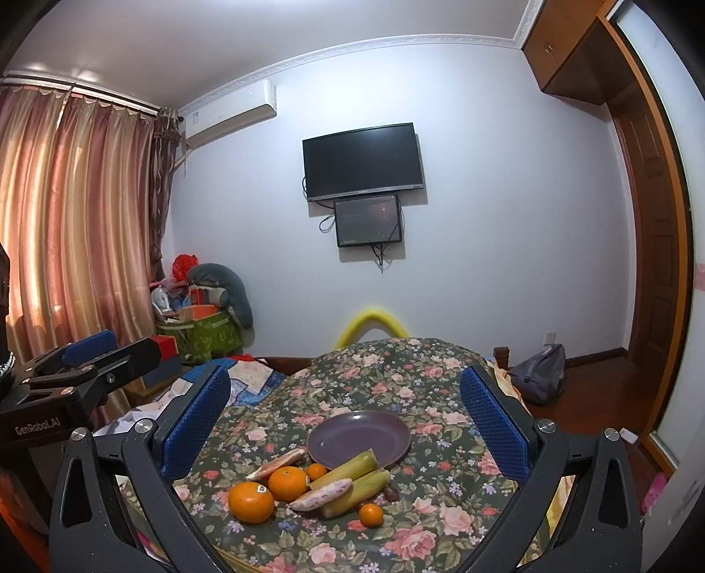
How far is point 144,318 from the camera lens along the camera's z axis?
5.084 ft

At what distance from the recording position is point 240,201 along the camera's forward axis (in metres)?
1.851

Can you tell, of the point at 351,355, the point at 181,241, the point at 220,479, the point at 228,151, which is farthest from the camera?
the point at 181,241

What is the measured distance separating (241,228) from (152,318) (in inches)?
37.52

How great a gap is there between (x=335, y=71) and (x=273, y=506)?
2.292m

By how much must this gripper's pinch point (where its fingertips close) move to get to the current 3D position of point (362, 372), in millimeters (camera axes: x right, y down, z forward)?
(55, 205, 672)

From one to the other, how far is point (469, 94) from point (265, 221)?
170.6 centimetres

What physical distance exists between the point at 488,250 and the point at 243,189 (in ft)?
5.765

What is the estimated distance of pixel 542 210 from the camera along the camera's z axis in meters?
1.372

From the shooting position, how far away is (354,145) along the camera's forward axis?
153.3 cm

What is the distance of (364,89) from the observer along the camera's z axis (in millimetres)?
1508

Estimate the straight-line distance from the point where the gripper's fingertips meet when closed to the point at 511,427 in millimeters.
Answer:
81

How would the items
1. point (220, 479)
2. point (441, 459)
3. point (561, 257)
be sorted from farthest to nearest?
1. point (561, 257)
2. point (441, 459)
3. point (220, 479)

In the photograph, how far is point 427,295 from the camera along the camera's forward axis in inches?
65.13

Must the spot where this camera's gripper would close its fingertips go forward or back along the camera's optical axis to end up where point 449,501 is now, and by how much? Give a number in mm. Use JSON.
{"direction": "forward", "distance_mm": 156}

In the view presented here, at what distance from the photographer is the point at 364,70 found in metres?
1.477

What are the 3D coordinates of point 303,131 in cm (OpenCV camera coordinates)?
(-28.4, -112.7, 166.1)

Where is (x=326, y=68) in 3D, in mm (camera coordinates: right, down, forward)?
(-133, -1678, 1532)

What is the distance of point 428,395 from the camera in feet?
2.044

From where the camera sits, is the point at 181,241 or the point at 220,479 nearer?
the point at 220,479

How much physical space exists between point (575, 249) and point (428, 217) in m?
1.105

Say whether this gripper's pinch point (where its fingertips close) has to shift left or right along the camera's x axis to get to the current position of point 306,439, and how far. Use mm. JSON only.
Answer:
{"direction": "left", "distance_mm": 77}

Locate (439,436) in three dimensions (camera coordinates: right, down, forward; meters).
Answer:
(0.183, 0.276, 0.449)

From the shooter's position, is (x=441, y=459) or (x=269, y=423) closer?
(x=441, y=459)

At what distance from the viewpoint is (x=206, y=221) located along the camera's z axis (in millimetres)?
1944

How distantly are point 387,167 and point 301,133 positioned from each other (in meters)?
0.681
